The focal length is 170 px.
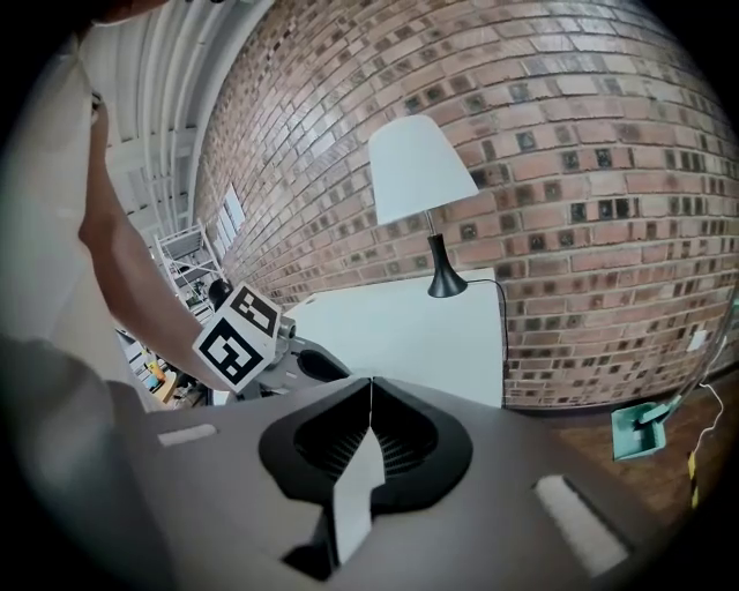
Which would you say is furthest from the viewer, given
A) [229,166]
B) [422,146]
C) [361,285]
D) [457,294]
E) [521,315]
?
[229,166]

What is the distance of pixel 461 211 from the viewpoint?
39.1 cm

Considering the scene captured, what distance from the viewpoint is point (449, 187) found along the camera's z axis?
0.23 m

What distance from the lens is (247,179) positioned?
2.510 feet

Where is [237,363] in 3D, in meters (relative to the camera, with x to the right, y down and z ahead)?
(-0.118, 0.062, 0.126)

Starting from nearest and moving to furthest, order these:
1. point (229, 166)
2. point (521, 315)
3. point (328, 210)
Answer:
1. point (521, 315)
2. point (328, 210)
3. point (229, 166)

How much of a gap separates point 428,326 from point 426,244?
10.86 inches

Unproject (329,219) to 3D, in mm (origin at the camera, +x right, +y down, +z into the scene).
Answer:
(-154, -281, 622)

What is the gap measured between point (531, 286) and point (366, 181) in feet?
1.85

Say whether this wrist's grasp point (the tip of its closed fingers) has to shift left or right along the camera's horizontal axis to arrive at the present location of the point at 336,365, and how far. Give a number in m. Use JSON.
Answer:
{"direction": "left", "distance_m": 0.040}

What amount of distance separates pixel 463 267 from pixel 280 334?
18.76 inches

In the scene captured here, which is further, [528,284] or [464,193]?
[528,284]

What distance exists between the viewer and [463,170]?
9.42 inches

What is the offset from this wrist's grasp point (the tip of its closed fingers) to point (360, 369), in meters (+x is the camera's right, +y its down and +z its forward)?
(-0.008, 0.072, 0.163)

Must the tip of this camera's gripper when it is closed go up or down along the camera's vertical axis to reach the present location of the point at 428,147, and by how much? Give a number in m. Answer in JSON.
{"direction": "up", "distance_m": 0.289}

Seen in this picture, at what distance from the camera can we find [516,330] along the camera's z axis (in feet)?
1.46

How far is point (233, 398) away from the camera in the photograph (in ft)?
0.54

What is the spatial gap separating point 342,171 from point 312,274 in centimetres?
49.8

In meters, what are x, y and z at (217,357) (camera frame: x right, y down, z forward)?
(-0.138, 0.058, 0.122)

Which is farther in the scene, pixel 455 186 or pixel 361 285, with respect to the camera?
pixel 361 285

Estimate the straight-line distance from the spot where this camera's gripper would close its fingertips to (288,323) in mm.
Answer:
125

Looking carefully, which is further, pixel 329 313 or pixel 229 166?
pixel 229 166

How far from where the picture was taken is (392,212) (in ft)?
0.95

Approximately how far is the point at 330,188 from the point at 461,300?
55.1 cm

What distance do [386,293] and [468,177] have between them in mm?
368

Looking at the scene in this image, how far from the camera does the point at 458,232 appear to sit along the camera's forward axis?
420 millimetres

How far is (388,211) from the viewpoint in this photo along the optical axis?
0.974 feet
